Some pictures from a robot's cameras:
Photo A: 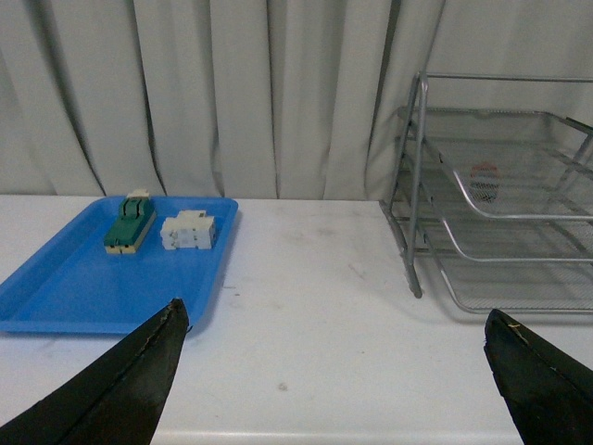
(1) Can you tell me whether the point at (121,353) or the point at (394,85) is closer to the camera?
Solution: The point at (121,353).
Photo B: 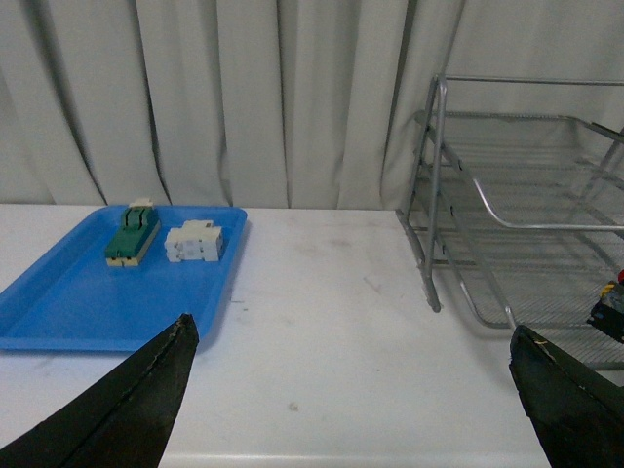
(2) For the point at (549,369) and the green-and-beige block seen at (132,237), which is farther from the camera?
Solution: The green-and-beige block seen at (132,237).
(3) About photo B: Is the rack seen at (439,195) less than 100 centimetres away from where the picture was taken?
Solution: Yes.
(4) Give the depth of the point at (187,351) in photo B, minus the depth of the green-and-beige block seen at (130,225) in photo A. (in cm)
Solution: -49.4 centimetres.
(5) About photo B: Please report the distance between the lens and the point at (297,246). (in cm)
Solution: 64.0 centimetres.
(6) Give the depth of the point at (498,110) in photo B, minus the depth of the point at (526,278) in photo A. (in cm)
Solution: 9.3 centimetres.
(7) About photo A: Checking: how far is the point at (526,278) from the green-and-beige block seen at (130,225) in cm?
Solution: 60.9 centimetres.
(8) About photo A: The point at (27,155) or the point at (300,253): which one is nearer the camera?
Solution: The point at (300,253).
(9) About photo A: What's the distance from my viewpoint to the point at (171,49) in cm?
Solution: 58.2 centimetres.
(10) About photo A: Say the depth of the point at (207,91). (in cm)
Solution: 61.5 centimetres.
